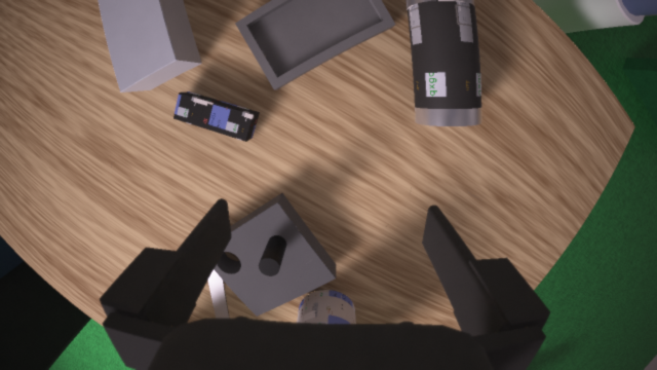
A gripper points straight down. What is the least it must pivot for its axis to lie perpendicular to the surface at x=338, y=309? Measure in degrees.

90

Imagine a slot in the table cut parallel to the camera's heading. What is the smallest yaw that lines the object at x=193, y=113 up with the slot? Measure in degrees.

75

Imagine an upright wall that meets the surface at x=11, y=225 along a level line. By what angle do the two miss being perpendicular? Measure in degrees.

0

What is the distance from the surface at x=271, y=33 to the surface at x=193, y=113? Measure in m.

0.112

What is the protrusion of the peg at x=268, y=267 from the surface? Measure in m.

0.047

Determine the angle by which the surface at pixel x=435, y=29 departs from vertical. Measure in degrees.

58

